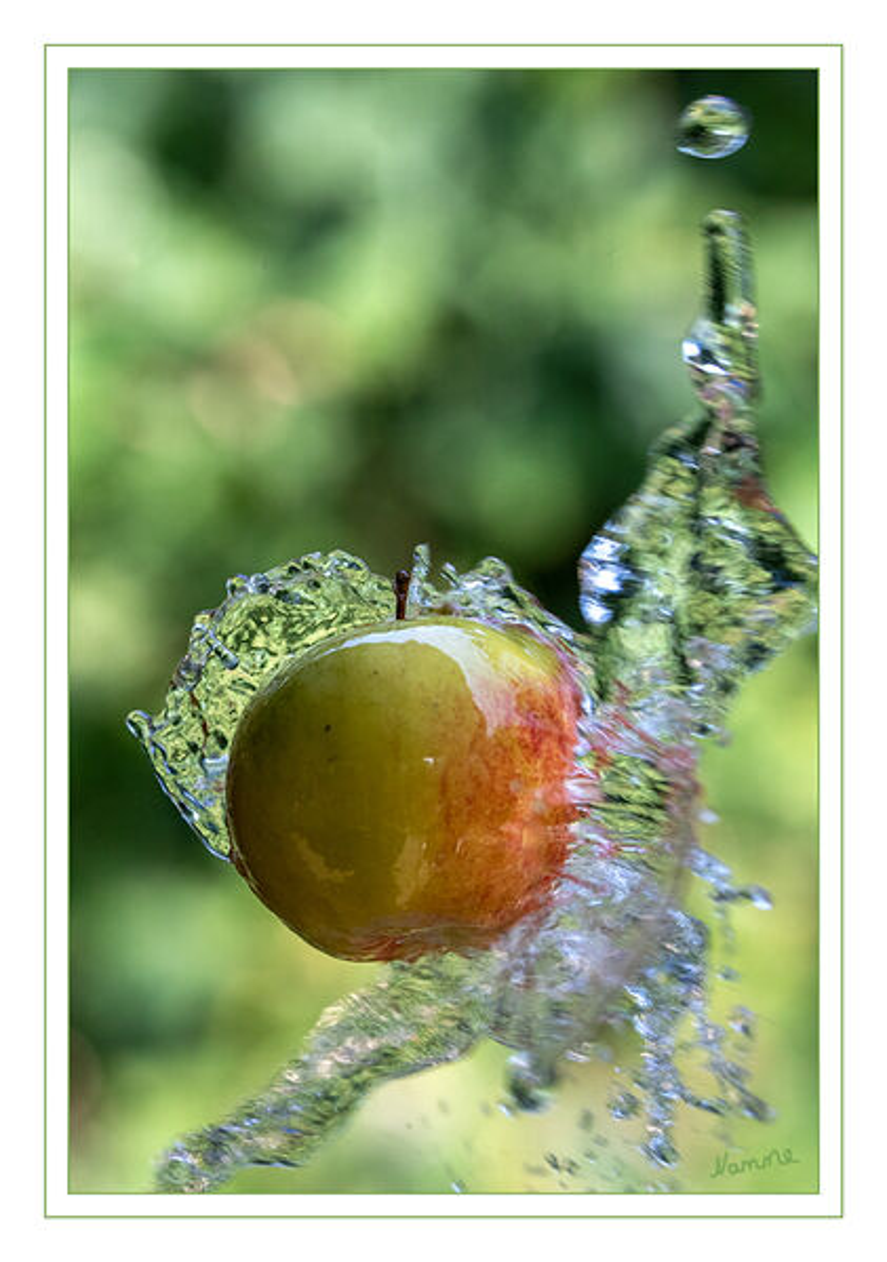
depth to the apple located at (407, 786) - 43.7 cm
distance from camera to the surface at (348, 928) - 44.5 cm
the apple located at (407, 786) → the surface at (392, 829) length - 0.9 cm
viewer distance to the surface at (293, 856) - 44.2 cm
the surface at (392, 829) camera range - 43.6 cm
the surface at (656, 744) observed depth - 49.2 cm
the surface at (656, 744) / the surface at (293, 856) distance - 9.6 cm
